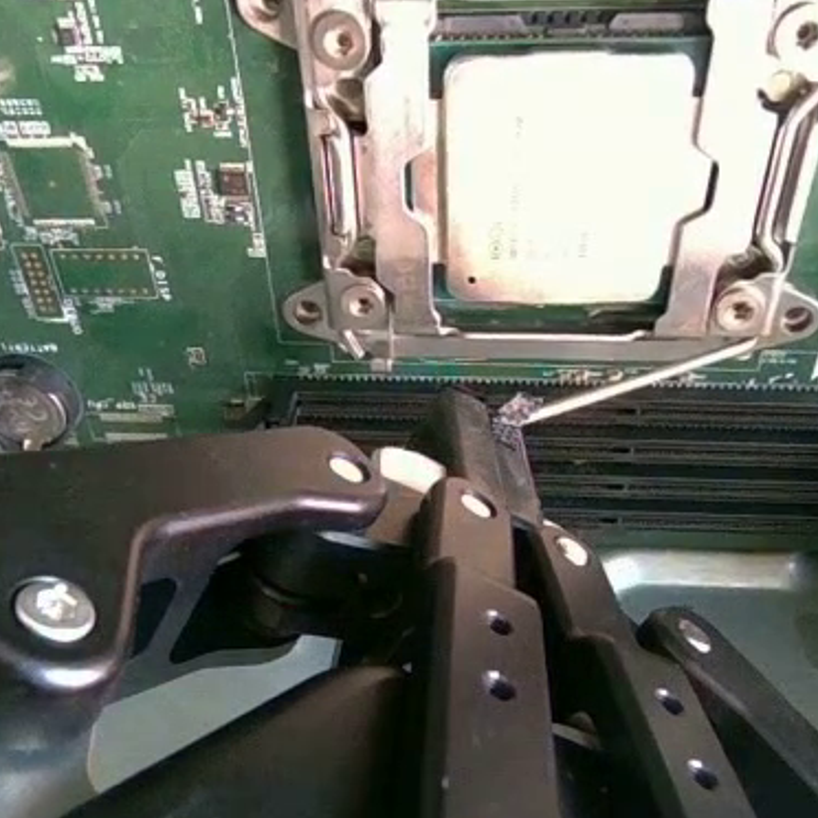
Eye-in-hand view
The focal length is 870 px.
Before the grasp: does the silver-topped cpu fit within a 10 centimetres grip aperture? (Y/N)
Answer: Y
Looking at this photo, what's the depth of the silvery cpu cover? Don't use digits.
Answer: fifteen centimetres
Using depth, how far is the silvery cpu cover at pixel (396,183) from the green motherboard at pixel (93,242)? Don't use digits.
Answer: six centimetres
